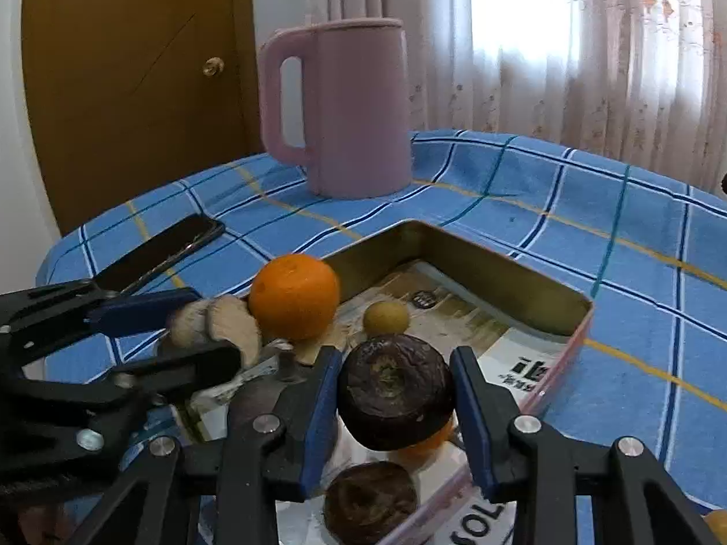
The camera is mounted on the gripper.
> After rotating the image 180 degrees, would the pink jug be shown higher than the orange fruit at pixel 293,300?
no
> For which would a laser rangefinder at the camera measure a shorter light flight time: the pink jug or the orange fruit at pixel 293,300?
the orange fruit
